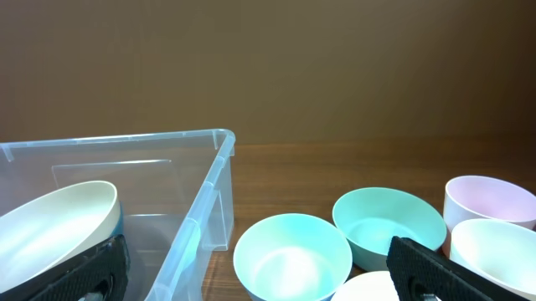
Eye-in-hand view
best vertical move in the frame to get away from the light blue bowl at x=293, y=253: up
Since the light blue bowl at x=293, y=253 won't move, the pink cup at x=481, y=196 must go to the left in the image to meet it.
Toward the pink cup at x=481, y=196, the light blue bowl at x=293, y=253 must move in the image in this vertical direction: up.
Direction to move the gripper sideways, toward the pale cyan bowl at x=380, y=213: right.
